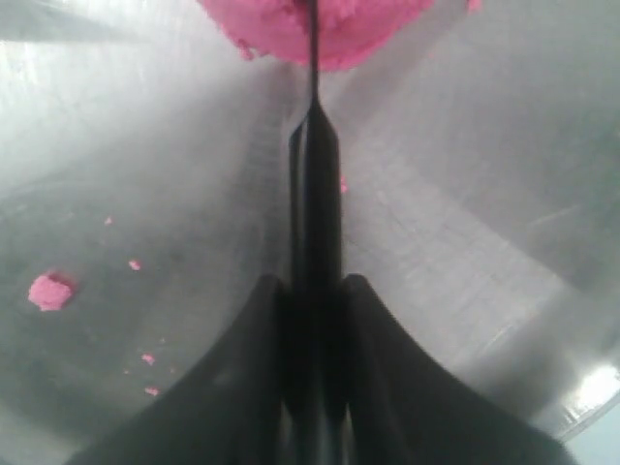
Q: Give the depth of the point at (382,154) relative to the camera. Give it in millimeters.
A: ~122 millimeters.
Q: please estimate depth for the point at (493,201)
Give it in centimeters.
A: ~12.6 centimeters.
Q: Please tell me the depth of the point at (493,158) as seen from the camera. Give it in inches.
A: ~4.9 inches.
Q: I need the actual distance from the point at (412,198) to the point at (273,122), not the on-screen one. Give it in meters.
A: ~0.041 meters.
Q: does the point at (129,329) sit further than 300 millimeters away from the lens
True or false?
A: False.
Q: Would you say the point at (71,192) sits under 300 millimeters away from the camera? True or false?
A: True.
